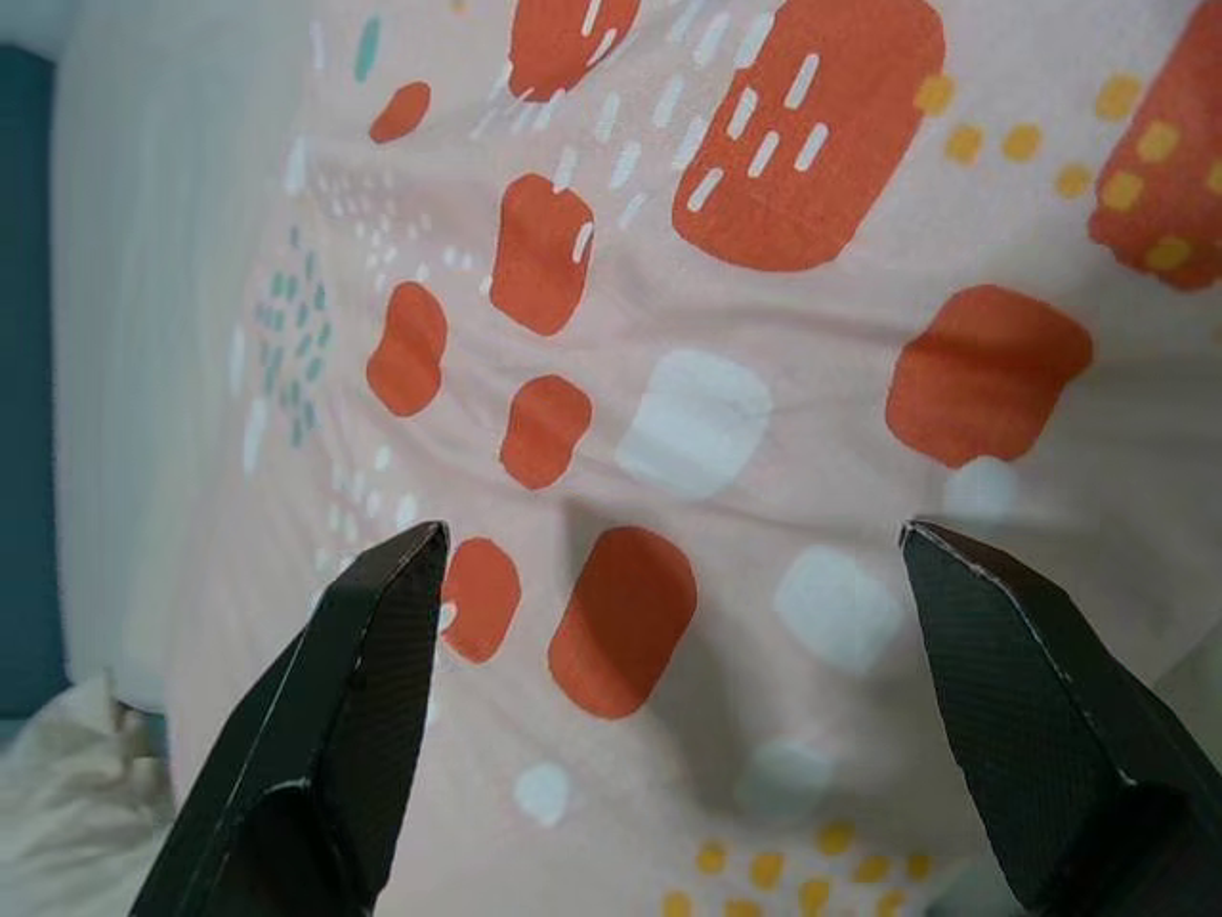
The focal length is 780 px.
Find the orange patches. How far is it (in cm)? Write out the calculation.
Pixel: (631, 610)
Edge pixels: (580, 707), (664, 539)
Size in pixels = √((664 − 580)² + (707 − 539)²) = 188 px
Actual size ≈ 3.6 cm
Depth = focal length × actual size / size in pixels = 780 × 3.6 / 188 = 14.9 cm
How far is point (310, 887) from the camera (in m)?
0.073
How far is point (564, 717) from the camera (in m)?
0.147
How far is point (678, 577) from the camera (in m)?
0.138
